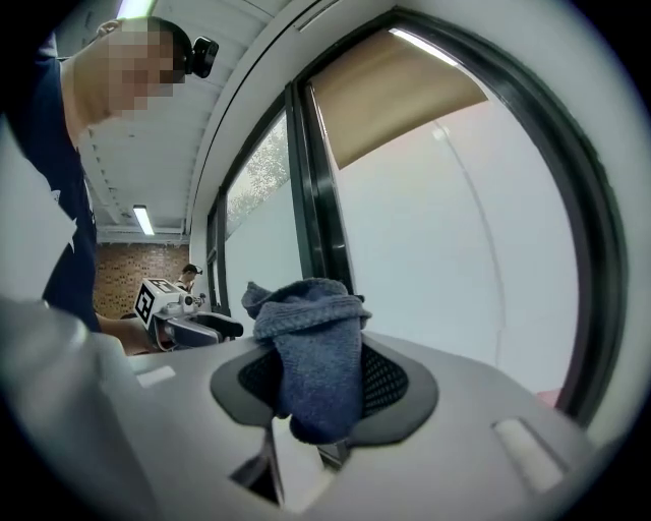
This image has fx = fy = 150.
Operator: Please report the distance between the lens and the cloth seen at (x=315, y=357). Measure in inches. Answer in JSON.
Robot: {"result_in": 3}
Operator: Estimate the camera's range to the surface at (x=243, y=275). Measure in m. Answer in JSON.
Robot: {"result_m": 1.25}
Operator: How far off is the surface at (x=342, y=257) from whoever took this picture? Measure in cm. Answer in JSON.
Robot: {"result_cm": 53}
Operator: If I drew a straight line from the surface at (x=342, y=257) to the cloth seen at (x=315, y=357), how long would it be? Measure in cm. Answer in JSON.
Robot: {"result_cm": 47}
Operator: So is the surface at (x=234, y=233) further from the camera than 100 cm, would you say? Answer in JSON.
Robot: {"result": true}
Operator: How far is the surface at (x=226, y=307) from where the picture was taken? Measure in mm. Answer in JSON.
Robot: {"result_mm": 1613}
